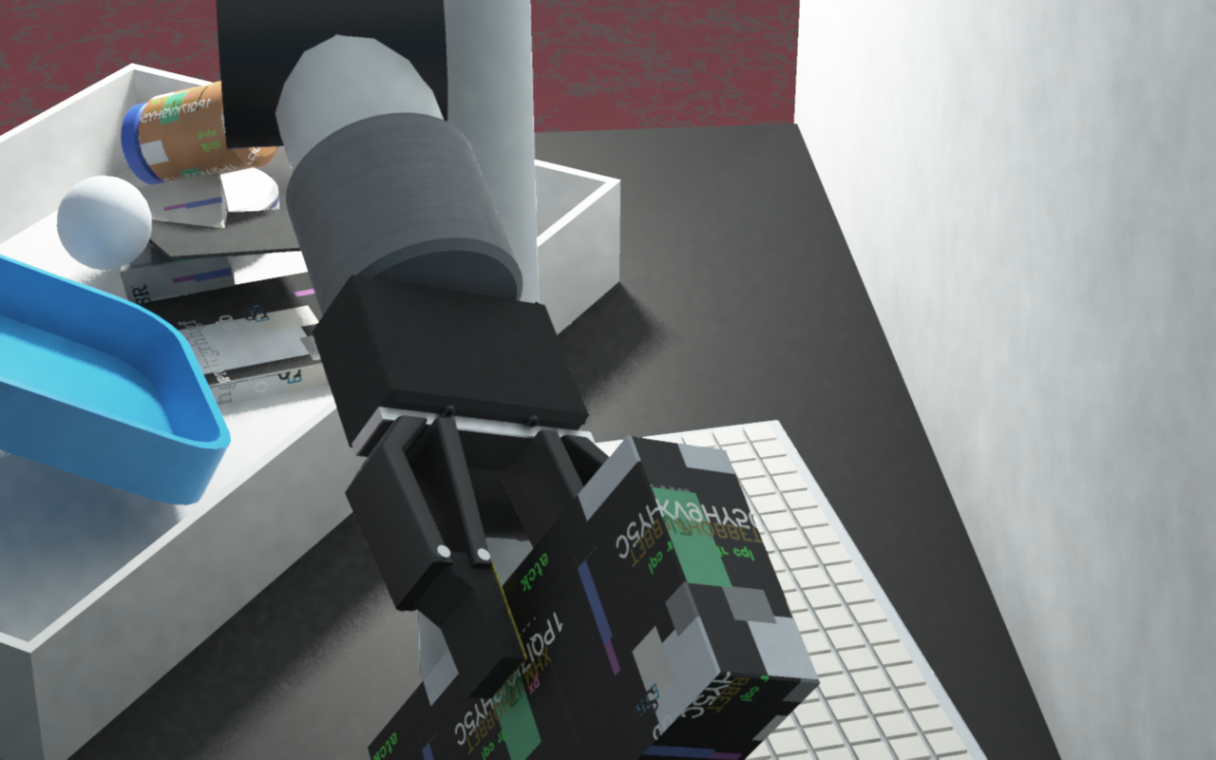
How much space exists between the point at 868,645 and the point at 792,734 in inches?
3.59

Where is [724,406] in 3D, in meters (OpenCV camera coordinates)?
(0.072, 0.016, 1.556)

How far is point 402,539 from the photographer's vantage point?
2.607 feet

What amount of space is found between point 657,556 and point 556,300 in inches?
35.13

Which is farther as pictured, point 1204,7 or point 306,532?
point 306,532

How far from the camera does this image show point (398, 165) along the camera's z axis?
87.8 cm

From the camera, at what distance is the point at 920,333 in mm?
1534

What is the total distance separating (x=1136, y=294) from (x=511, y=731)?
0.44 m

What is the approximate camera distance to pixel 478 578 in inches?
31.14

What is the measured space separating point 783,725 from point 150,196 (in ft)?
2.08

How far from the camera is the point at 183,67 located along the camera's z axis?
3.75 m

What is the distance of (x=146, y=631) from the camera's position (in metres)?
1.29

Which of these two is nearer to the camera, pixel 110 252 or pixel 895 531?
pixel 895 531

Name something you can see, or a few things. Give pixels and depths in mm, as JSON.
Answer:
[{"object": "ball", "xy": [104, 222], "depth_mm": 1556}, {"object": "box", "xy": [631, 630], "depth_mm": 740}]

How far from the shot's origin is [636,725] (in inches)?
28.80

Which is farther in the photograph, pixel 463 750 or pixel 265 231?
pixel 265 231

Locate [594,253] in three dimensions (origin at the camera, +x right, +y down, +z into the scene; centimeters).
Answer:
(-0.9, -8.3, 165.3)

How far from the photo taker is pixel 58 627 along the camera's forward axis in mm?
1220
